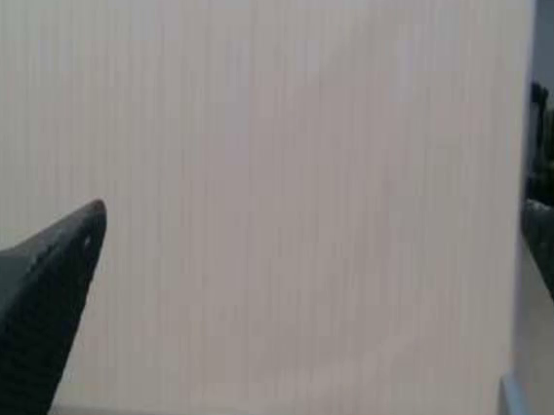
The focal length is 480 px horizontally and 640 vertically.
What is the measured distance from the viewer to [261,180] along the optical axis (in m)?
0.993

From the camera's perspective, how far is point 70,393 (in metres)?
1.054

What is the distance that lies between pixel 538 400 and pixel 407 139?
66.7cm

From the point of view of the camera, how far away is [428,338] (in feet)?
3.362

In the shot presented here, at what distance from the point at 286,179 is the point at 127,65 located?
0.372m

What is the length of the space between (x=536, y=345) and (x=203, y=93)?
1271 millimetres

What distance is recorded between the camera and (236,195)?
0.998 m

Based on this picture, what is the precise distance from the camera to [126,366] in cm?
104.5

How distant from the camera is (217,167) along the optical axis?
0.992 metres

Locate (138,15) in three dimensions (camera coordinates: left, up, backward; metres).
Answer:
(0.281, 0.293, -0.959)

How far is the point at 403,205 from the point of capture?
3.256 feet

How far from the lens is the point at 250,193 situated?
0.997 metres

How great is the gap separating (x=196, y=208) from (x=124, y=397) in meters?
0.362

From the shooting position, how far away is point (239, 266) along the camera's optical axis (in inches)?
39.98

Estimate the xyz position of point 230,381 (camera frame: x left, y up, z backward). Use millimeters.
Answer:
(103, -288, -1046)

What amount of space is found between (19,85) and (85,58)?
0.146 m

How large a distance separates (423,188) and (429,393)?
0.339 meters

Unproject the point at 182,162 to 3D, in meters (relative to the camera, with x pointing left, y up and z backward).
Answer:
(0.198, 0.071, -0.992)
